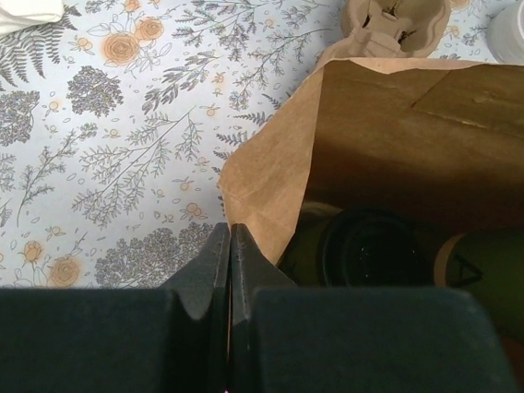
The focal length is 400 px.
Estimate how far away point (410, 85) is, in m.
0.163
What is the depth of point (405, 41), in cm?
44.8
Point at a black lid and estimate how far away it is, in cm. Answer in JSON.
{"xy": [368, 250], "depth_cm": 26.5}
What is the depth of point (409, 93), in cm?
16.9
